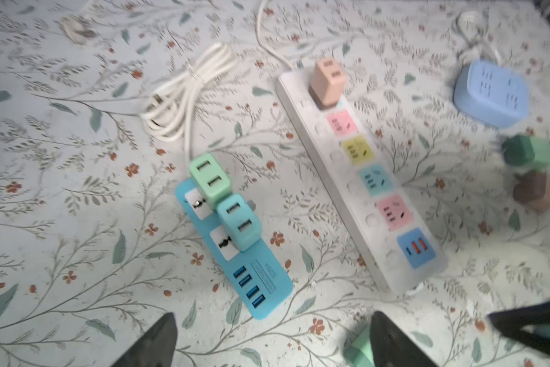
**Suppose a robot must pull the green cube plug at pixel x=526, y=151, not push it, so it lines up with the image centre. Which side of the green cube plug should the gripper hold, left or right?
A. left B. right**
A.

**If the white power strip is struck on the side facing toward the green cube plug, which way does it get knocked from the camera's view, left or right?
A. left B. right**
A.

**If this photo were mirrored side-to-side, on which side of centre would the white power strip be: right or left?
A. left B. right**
A.

